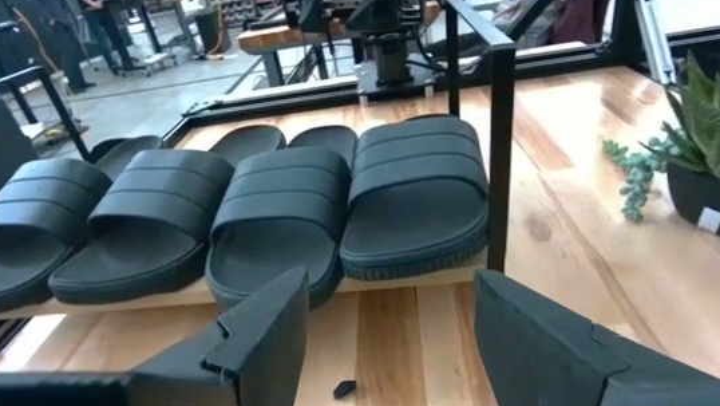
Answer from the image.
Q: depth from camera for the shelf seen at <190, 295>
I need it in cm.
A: 30.7cm
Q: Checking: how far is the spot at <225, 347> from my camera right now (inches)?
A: 2.6in
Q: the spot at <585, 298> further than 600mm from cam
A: no
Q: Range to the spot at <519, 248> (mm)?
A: 358mm
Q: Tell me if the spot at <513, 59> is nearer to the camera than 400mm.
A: yes
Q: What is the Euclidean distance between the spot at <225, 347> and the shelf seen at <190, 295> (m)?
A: 0.265m
